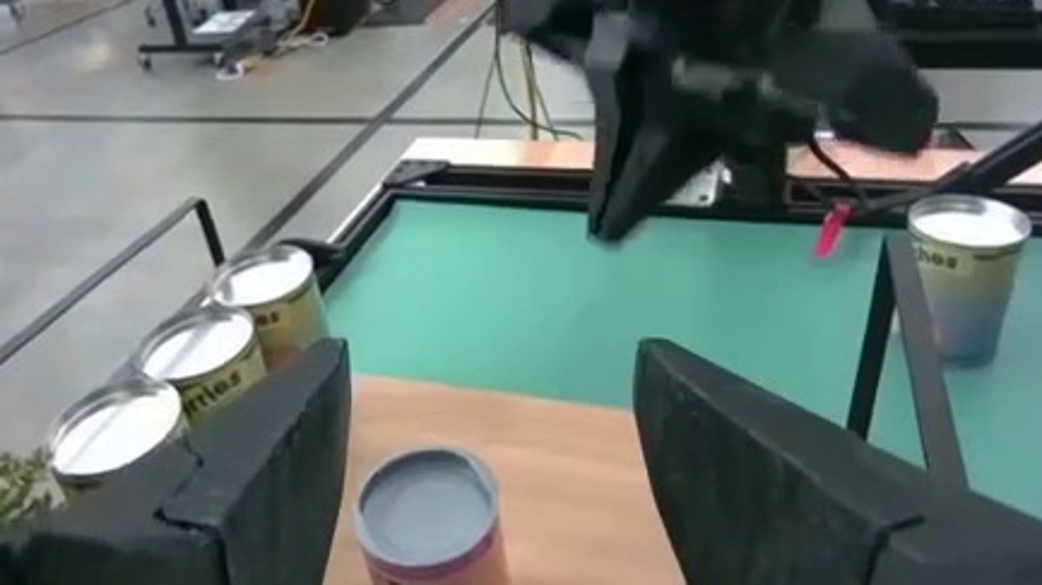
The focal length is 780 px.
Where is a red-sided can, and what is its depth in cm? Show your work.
Pixel: (429, 542)
Opposite edges: (367, 567), (503, 549)
Span in pixels = √((503 − 367)² + (567 − 549)²) = 137 px
Physical span ≈ 5.8 cm
Depth = focal length × physical span / span in pixels = 780 × 5.8 / 137 = 33.0 cm
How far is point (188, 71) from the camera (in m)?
4.43
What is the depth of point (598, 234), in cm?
34.2
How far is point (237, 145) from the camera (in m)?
3.38
